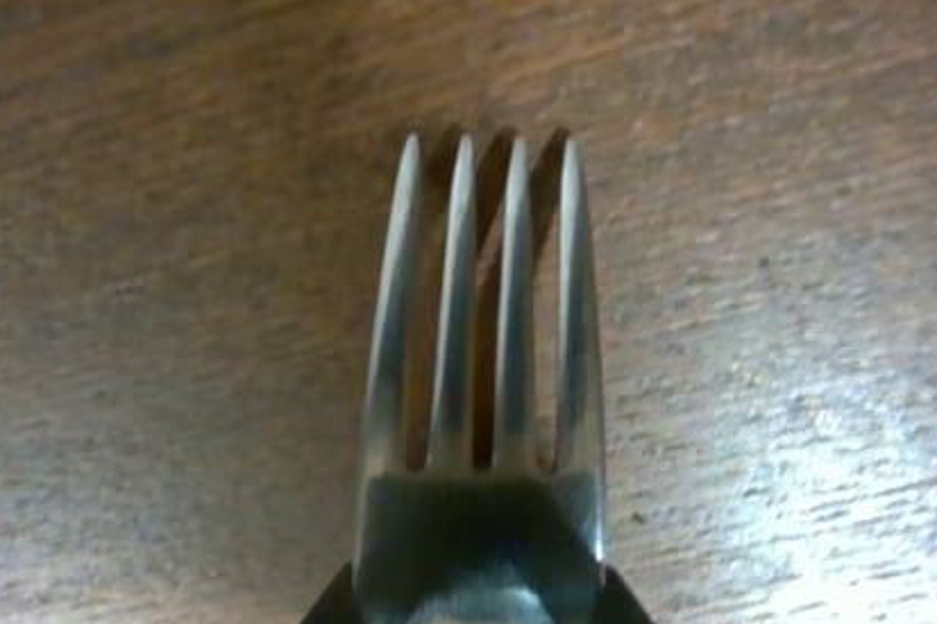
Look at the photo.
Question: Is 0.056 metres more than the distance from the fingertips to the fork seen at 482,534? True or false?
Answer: True.

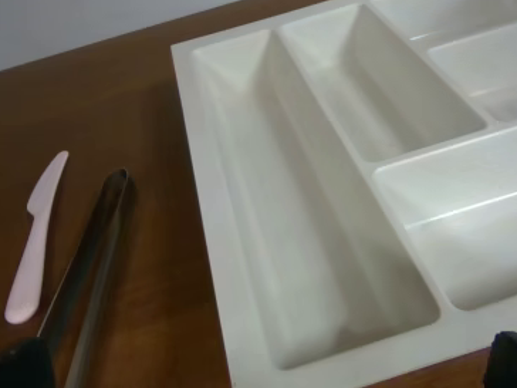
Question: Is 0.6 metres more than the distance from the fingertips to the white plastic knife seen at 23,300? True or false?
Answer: True.

